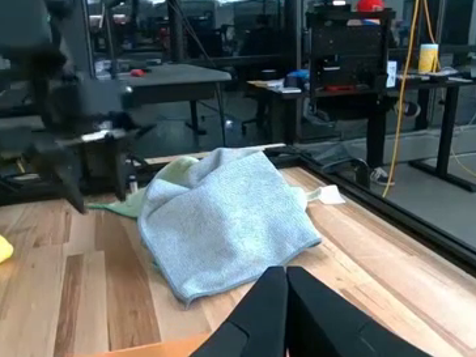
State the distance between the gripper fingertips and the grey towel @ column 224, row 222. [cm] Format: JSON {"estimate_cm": 34.6}
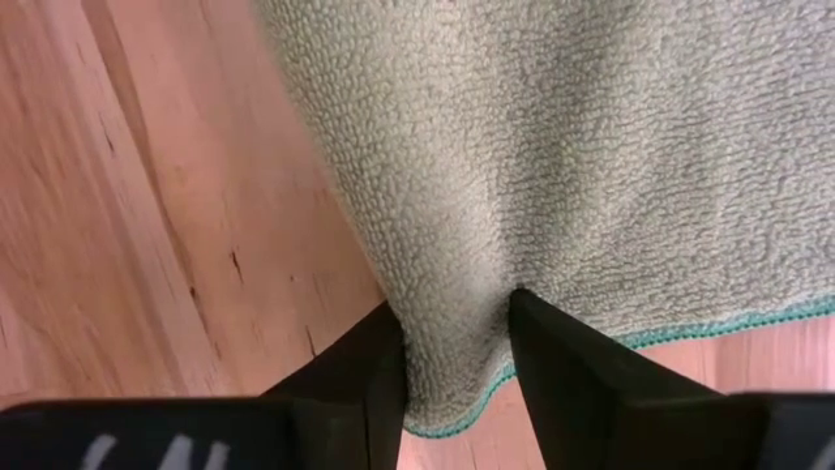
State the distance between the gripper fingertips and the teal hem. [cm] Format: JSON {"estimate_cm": 8.2}
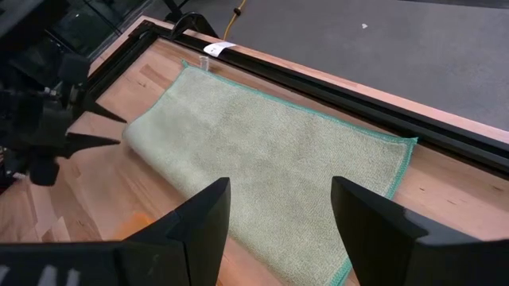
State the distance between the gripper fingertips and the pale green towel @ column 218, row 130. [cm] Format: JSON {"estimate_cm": 28.0}
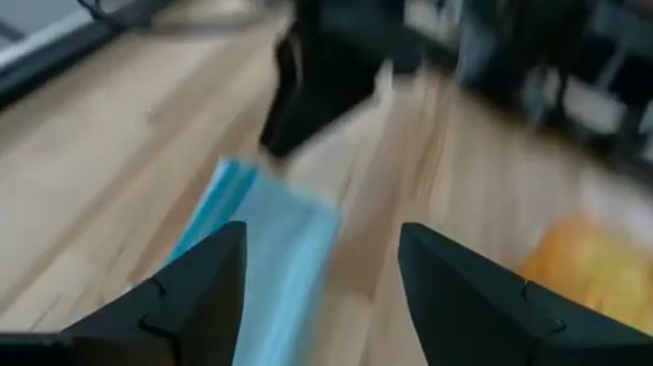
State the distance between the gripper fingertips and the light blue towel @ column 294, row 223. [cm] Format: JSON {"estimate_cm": 20.8}
